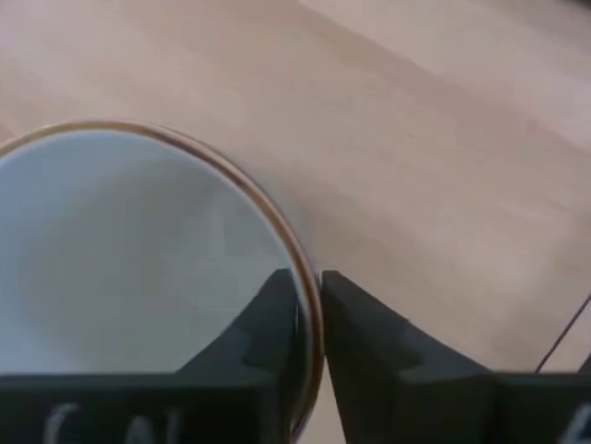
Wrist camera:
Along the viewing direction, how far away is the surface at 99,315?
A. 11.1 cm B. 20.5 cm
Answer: A.
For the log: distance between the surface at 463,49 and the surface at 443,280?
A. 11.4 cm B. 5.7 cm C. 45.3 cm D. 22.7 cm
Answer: D.
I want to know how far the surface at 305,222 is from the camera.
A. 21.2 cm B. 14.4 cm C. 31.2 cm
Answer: A.
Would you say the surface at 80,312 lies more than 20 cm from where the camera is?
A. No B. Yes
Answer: A.
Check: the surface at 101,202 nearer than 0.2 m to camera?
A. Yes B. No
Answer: A.
